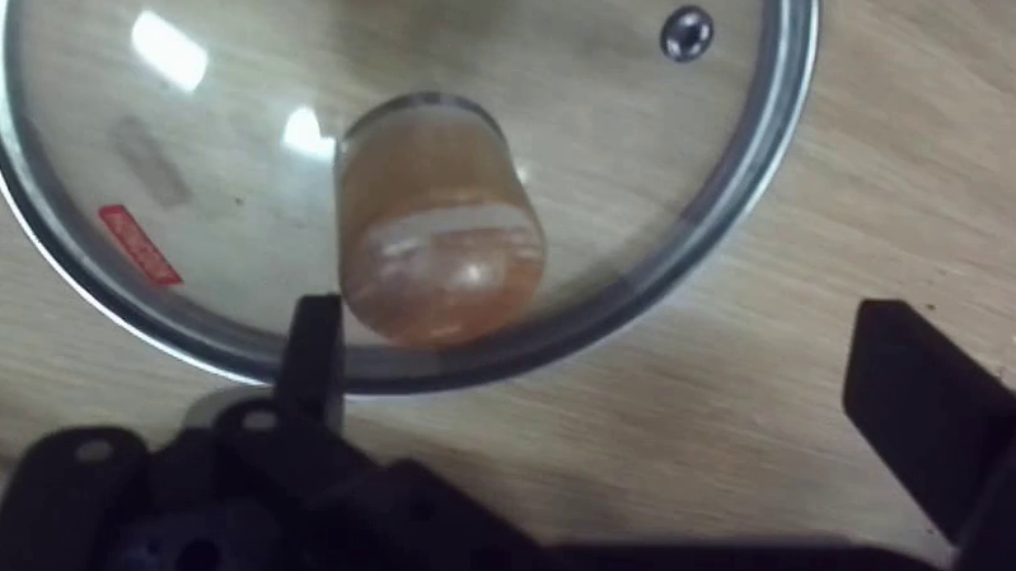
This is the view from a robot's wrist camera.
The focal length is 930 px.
20 millimetres wide hole, the brown cylindrical knob pass or not
Yes or no?
=> No
